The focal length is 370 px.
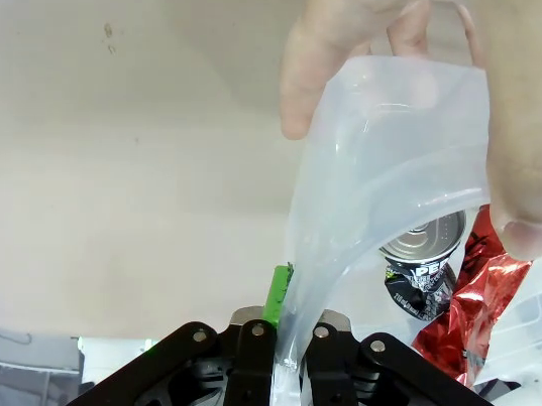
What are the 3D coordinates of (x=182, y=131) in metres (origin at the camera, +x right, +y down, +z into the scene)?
(-0.068, -0.055, 0.270)

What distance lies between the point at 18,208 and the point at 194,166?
0.19 metres

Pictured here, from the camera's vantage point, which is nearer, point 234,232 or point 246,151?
point 246,151

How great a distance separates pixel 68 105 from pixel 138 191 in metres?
0.10

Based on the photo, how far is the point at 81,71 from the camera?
224 millimetres

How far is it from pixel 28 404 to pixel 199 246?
3.44 m

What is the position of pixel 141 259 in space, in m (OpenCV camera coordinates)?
(-0.136, 0.059, 0.366)

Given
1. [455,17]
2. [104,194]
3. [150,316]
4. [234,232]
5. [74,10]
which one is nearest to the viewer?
[74,10]

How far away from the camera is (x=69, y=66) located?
0.22 meters

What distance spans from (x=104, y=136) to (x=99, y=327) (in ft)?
1.05

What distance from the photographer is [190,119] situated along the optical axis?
26.4cm

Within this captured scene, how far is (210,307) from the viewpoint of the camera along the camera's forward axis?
440 mm

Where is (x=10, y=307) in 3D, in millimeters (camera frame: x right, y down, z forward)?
(-372, 150, 415)

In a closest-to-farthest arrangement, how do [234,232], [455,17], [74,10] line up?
1. [74,10]
2. [455,17]
3. [234,232]

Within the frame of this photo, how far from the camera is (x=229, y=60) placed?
9.33 inches

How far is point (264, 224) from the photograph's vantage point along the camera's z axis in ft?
1.14

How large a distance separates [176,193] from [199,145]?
0.178ft

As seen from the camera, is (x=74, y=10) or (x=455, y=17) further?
(x=455, y=17)

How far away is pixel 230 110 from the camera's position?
0.863 feet

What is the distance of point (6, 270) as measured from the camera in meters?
0.36

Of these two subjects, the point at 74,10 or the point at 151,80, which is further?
the point at 151,80

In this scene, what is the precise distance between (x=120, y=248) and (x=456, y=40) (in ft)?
1.18

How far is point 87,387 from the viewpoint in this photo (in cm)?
51.6
